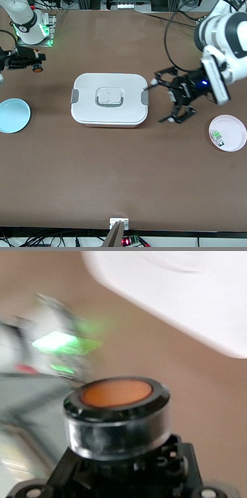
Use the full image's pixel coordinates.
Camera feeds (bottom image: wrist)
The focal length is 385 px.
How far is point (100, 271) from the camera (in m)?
0.58
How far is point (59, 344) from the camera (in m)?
1.04
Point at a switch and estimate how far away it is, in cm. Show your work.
Pixel: (116, 415)
Edges: (65, 426), (167, 412)
Apparent size = sqrt((167 - 65)^2 + (426 - 412)^2) = 103 px
Physical size ≈ 3.5 cm
Distance = focal length * physical size / apparent size = 385 * 3.5 / 103 = 13.1 cm
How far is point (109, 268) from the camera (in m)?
0.56
